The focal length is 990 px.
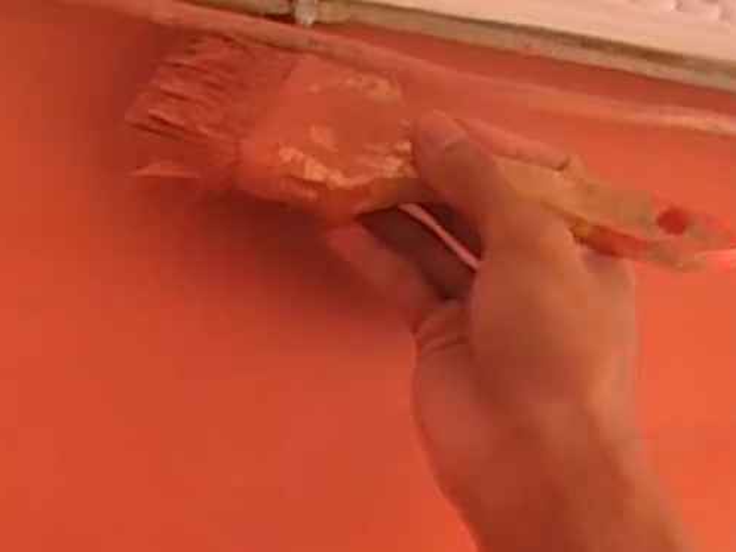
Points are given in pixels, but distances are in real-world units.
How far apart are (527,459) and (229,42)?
0.175 meters

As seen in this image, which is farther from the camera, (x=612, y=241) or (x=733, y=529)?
(x=733, y=529)

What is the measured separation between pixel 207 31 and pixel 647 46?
19.2cm

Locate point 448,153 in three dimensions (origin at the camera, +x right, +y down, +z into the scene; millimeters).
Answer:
(26, -39, 314)

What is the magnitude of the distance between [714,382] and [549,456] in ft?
0.616

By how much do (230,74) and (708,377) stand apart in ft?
0.804

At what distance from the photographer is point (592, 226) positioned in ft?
1.044

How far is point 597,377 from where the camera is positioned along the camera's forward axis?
274 mm

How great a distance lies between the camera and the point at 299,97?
1.096ft

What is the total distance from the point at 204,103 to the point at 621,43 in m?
0.192

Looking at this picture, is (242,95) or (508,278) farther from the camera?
(242,95)

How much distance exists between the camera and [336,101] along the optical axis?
1.106ft

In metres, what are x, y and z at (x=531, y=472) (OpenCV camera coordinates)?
(0.045, 0.054, 0.273)

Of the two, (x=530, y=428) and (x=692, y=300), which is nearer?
(x=530, y=428)

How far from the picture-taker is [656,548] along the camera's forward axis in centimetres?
26.1

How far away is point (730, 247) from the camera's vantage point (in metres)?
0.319

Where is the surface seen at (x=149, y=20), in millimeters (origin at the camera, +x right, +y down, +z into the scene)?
(-74, -87, 337)

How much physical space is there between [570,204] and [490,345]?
0.063m

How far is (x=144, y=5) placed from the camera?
0.337m

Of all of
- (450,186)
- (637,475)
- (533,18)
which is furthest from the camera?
(533,18)

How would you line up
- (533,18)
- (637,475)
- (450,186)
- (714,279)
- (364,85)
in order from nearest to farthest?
1. (637,475)
2. (450,186)
3. (364,85)
4. (533,18)
5. (714,279)

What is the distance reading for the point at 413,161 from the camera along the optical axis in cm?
32.2

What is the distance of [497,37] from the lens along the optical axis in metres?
0.392
